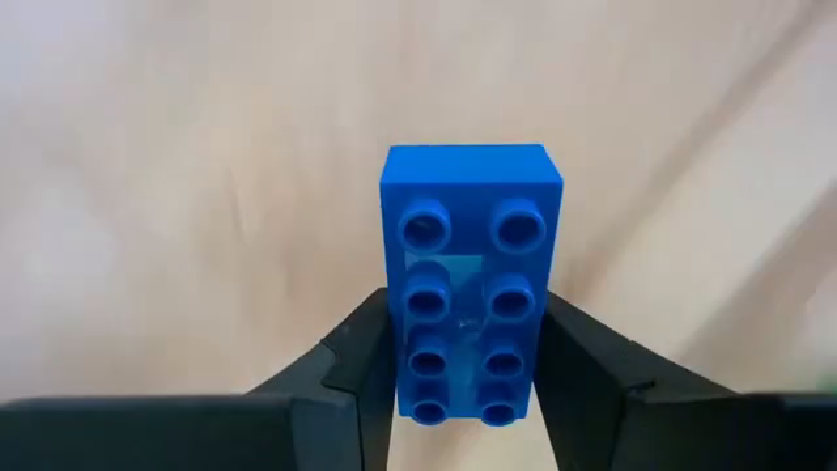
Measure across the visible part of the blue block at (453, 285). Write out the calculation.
True size ≈ 3.0 cm
Opposite edges: (389, 285), (546, 285)
Apparent size = 546 - 389 = 157 px
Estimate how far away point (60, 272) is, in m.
0.16
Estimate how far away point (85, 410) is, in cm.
3.5
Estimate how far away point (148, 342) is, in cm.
15.8
